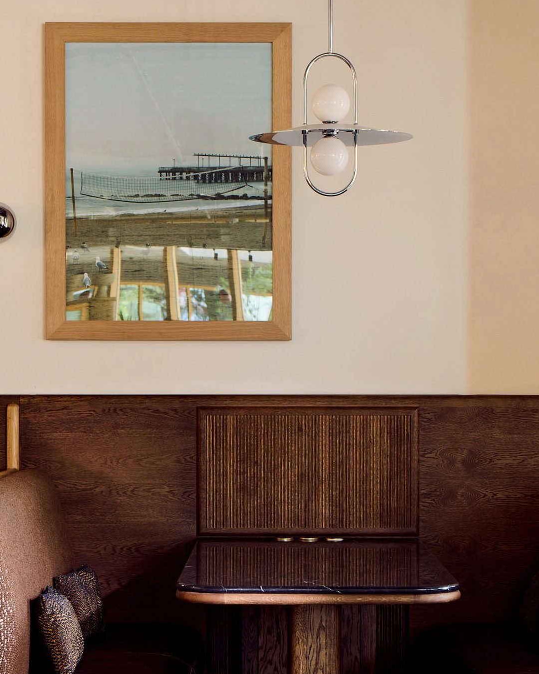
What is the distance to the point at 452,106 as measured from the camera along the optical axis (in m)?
4.09

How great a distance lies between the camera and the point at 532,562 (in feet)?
13.0

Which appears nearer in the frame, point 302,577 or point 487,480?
point 302,577

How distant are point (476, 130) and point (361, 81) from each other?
474 millimetres

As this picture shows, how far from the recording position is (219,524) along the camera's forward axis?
3.97 metres

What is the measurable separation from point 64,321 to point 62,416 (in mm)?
361

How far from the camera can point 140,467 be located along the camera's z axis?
158 inches

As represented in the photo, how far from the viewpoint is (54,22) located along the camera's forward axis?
13.4ft

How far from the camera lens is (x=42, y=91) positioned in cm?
409

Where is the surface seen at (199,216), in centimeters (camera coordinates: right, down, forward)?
(-26, -45, 404)

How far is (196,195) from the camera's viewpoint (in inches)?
159

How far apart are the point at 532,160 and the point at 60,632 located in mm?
2433

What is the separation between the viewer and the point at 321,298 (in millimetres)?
4073

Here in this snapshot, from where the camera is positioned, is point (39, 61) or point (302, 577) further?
point (39, 61)

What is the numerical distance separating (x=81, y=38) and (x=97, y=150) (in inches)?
16.4

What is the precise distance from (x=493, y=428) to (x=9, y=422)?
72.1 inches

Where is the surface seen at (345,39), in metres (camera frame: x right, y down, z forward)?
(0.29, -1.12, 4.10)

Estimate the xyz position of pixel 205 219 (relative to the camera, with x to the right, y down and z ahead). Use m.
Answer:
(-0.24, -0.44, 4.05)

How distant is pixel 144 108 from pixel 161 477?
139 cm

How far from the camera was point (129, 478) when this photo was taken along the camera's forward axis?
4.01 metres
